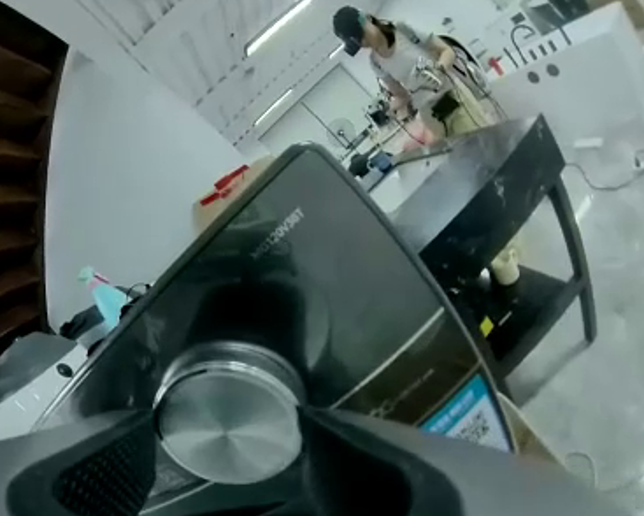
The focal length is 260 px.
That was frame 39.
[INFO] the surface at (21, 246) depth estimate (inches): 36.4
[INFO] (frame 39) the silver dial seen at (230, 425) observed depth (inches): 3.6
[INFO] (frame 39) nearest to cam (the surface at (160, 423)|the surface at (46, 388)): surface at (160, 423)
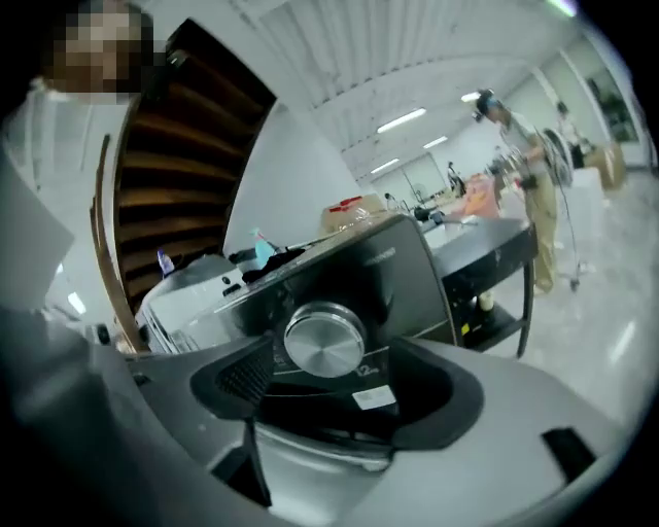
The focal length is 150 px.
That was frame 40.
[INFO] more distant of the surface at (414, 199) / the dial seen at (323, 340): surface at (414, 199)
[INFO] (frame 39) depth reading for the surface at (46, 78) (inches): 34.2
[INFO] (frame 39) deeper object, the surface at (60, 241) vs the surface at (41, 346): surface at (60, 241)
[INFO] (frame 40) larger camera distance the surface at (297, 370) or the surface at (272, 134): surface at (272, 134)
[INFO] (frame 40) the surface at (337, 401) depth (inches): 5.5
